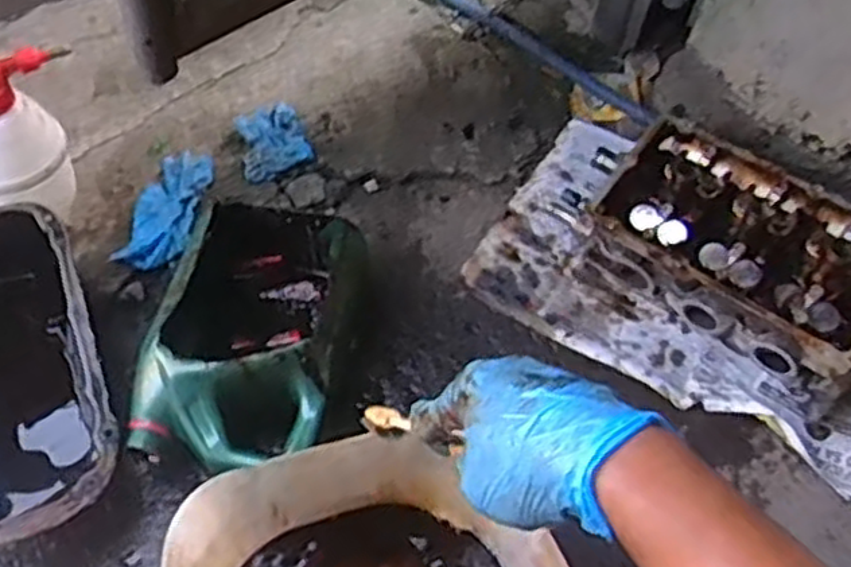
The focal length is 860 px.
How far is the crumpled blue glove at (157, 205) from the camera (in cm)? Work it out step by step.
Opposite edges: (192, 153), (140, 272)
Actual span ≈ 15.7 cm
Apparent span = sqrt((192 - 140)^2 + (272 - 153)^2) = 130 px
Distance = focal length * actual span / apparent span = 860 * 15.7 / 130 = 103.9 cm
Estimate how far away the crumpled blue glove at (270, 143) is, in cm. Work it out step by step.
Opposite edges: (243, 170), (313, 147)
Actual span ≈ 9.7 cm
Apparent span = sqrt((313 - 243)^2 + (170 - 147)^2) = 74 px
Distance = focal length * actual span / apparent span = 860 * 9.7 / 74 = 112.7 cm
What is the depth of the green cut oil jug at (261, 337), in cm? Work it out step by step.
Opposite edges: (291, 209), (206, 472)
Actual span ≈ 28.6 cm
Apparent span = sqrt((291 - 206)^2 + (472 - 209)^2) = 276 px
Distance = focal length * actual span / apparent span = 860 * 28.6 / 276 = 89.1 cm
